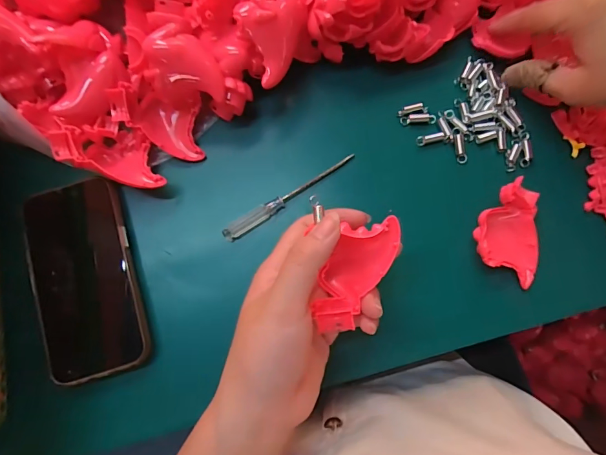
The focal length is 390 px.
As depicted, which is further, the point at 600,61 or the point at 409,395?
the point at 409,395

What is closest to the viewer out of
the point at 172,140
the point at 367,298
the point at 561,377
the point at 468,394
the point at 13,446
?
the point at 367,298

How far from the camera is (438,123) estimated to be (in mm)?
315

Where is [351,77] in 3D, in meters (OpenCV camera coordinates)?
(0.041, -0.127, 0.332)

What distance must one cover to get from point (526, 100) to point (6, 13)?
399 millimetres

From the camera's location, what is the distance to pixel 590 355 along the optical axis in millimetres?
782

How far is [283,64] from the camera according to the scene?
0.292 meters

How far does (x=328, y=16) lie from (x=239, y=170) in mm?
141

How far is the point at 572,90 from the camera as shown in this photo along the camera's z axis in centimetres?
26.5

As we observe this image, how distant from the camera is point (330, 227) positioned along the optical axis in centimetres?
21.1

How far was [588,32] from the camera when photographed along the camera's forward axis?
244 millimetres

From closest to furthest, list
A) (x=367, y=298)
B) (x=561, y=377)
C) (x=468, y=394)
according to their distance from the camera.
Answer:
(x=367, y=298)
(x=468, y=394)
(x=561, y=377)

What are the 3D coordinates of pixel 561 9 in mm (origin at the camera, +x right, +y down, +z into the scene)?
(169, -143, 256)

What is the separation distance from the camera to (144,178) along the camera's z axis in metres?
0.294

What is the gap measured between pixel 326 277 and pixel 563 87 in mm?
209

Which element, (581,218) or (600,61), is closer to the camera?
(600,61)

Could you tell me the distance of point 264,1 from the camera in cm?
26.7

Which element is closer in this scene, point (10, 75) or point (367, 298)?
point (367, 298)

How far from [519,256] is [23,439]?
114.8cm

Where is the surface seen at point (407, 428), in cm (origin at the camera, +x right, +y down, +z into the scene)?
(6.4, 12.3, 24.1)

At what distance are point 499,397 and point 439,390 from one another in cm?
4.3

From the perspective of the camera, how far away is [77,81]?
0.974 feet

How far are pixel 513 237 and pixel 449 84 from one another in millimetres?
135
